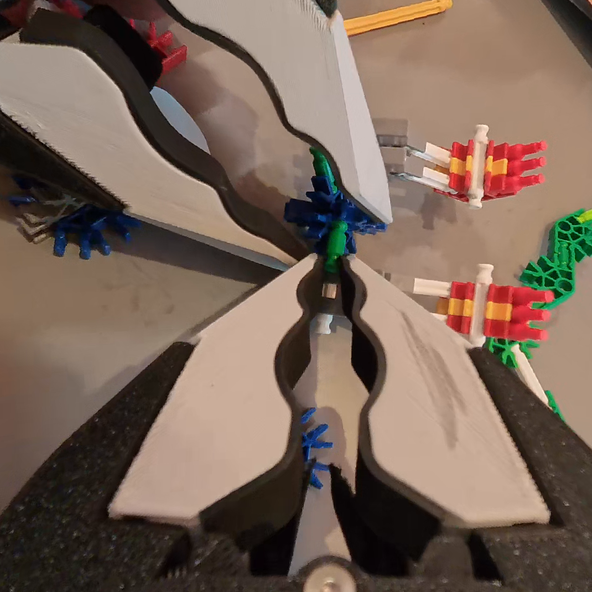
ok so the spot at x=165, y=3 and the spot at x=491, y=90, which one is further away from the camera in this shot -> Between the spot at x=491, y=90 and the spot at x=165, y=3, the one that lies farther from the camera is the spot at x=491, y=90.
ok so the spot at x=44, y=235 and the spot at x=495, y=32, which one is further away from the camera in this shot -> Between the spot at x=495, y=32 and the spot at x=44, y=235, the one that lies farther from the camera is the spot at x=495, y=32.
ok so the spot at x=165, y=57 and the yellow rod @ x=396, y=15, which one is further away from the camera in this shot -> Between the yellow rod @ x=396, y=15 and the spot at x=165, y=57, the one that lies farther from the camera is the yellow rod @ x=396, y=15.
ok so the spot at x=462, y=73 and the spot at x=93, y=120, which one is further away from the camera in this shot -> Between the spot at x=93, y=120 and the spot at x=462, y=73, the one that lies farther from the camera is the spot at x=462, y=73.
Distance from the yellow rod @ x=396, y=15 to the spot at x=93, y=120 in centimeters? -> From the spot at x=93, y=120 to the yellow rod @ x=396, y=15 it is 17.6 cm.
For the log: distance between the spot at x=165, y=3 and the spot at x=44, y=235 in centimeters? -> Going straight from the spot at x=165, y=3 to the spot at x=44, y=235 covers 8.8 cm.
Estimate, in the real 3D scene, the distance from the spot at x=491, y=90 to the spot at x=495, y=32. Use centimeters. -> The actual distance between the spot at x=491, y=90 and the spot at x=495, y=32 is close to 4.1 cm.
